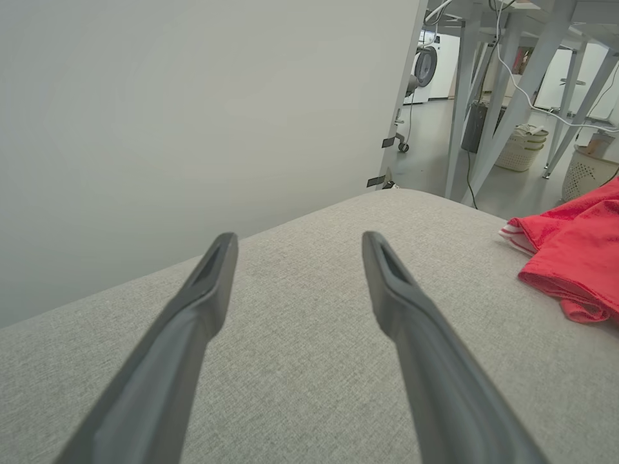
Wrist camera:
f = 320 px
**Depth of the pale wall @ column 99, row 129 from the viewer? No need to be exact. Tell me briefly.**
36cm.

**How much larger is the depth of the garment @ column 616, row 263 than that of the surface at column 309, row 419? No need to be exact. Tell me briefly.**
by 14cm

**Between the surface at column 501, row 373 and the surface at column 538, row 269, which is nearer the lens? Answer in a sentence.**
The closer one is the surface at column 501, row 373.

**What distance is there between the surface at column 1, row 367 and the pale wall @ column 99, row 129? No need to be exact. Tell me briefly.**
Estimated: 28cm.

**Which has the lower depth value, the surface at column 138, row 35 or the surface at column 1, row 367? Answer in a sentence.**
I'd say the surface at column 1, row 367.

